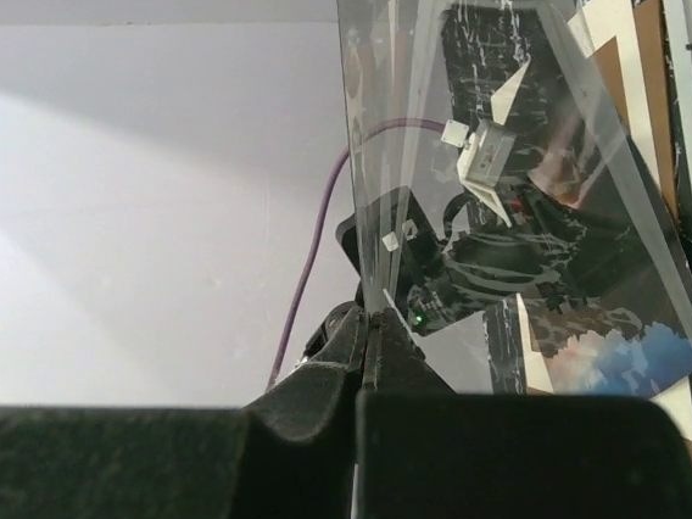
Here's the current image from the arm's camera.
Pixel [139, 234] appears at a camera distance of 838 millimeters.
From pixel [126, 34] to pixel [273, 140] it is 283 millimeters.
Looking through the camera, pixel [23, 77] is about 847 millimeters away.
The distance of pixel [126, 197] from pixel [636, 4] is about 728 millimeters.
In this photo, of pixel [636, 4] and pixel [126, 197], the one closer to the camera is pixel [636, 4].
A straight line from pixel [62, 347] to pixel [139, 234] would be 196 millimeters long.
